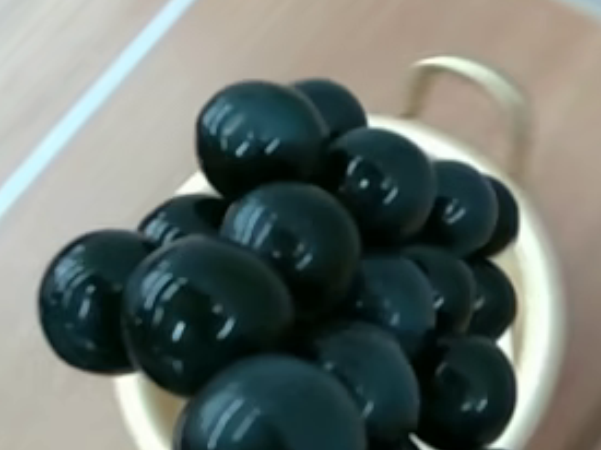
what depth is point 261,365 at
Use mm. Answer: 101
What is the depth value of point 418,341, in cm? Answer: 13.1
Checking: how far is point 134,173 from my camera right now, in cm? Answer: 44.8
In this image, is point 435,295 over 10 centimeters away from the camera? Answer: Yes
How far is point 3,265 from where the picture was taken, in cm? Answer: 44.7
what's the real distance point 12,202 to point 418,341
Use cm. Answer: 37.1
